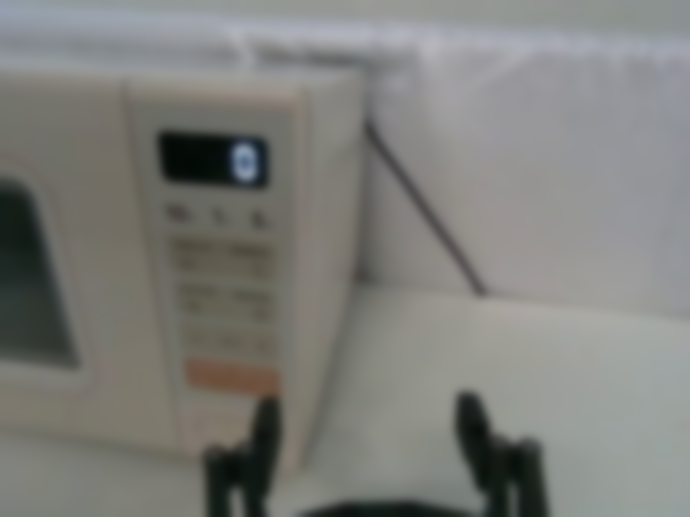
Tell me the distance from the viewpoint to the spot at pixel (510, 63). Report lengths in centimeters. ~43.1 centimeters
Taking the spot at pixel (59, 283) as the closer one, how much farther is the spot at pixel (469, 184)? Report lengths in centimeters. ~23.5 centimeters
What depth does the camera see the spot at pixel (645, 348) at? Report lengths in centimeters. ~46.8 centimeters
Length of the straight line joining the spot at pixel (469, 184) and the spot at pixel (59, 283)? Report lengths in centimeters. ~39.7 centimeters
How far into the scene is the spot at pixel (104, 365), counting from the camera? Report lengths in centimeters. ~27.6 centimeters
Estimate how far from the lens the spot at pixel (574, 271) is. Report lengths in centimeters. ~51.9 centimeters
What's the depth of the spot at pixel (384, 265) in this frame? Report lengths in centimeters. ~55.9 centimeters
